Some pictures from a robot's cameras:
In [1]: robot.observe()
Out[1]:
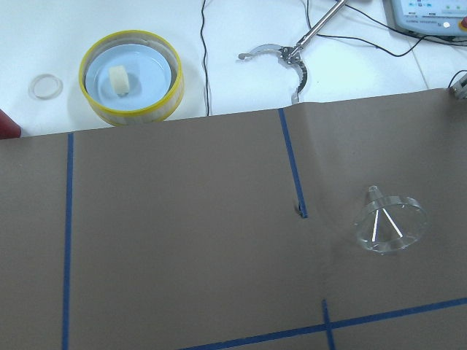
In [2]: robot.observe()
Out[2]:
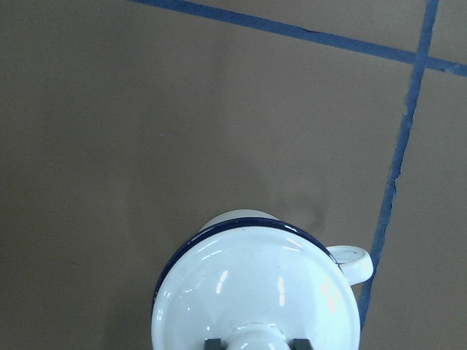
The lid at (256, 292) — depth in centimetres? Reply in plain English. About 16.3 cm from the camera.
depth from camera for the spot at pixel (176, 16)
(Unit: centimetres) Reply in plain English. The camera is 27.9 cm from the spot at pixel (176, 16).
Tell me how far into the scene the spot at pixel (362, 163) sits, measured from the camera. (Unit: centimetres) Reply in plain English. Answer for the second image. Somewhere near 28.4 cm.
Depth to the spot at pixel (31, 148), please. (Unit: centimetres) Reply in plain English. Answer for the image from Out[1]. It's about 61.3 cm away.
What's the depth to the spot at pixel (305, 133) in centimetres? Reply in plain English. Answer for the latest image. It's roughly 28.2 cm from the lens.
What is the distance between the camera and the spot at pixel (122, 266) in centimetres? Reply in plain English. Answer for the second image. 28.3 cm, roughly.
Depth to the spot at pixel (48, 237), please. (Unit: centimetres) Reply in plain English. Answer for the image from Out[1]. It's roughly 56.1 cm from the lens.
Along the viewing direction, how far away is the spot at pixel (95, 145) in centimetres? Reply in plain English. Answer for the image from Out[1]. The spot at pixel (95, 145) sits about 62.1 cm away.
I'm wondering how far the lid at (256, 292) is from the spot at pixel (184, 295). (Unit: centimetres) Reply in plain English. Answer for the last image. Close to 3.7 cm.
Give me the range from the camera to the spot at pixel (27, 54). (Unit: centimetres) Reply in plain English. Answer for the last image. Depth: 27.8 cm.
